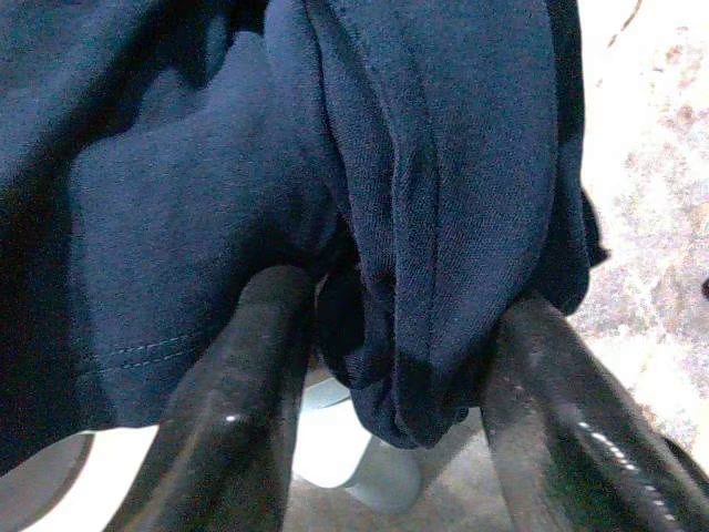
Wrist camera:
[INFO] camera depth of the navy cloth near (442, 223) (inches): 3.0
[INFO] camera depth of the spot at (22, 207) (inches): 3.4
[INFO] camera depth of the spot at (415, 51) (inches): 2.8
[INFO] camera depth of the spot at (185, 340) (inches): 3.6
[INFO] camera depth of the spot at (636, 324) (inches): 23.8
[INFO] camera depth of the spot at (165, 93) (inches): 3.9
